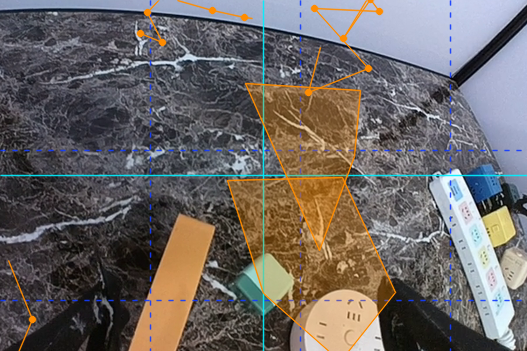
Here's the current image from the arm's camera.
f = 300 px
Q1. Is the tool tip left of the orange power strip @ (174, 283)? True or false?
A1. False

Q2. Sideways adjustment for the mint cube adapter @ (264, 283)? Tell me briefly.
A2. 0.010 meters right, more or less.

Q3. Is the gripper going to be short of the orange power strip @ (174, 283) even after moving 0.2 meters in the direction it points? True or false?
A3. False

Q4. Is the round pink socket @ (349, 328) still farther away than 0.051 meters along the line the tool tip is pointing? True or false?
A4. True

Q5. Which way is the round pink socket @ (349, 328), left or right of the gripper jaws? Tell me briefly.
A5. Right for the round pink socket @ (349, 328).

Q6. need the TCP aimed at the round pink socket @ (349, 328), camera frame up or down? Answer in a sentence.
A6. It's down.

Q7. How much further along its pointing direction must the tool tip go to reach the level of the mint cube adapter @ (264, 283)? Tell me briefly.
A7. Roughly 0.109 meters ahead of the tips.

